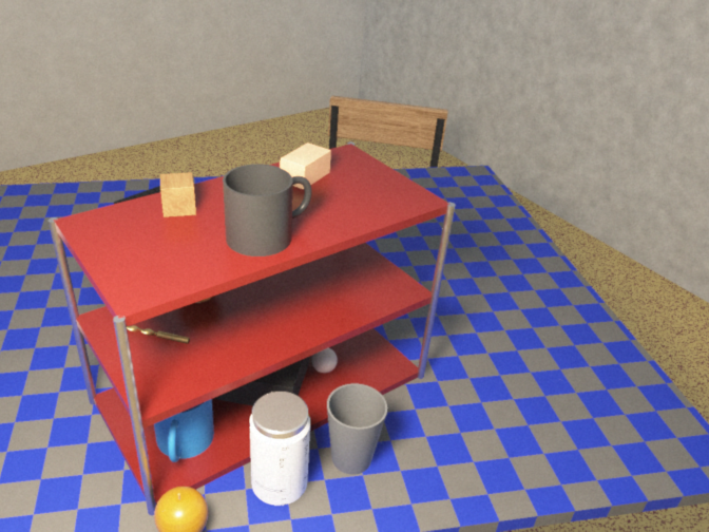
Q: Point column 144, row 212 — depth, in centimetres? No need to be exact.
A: ~87 cm.
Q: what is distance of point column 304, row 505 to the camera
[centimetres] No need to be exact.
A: ~91 cm.
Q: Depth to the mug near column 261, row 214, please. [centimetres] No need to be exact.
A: ~77 cm.
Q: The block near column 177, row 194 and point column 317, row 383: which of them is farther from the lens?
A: Point column 317, row 383.
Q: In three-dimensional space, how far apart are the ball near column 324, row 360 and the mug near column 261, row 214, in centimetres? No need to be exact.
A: ~39 cm.
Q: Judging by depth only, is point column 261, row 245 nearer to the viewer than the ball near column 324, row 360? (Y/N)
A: Y.
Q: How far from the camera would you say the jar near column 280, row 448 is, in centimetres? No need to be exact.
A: ~83 cm.
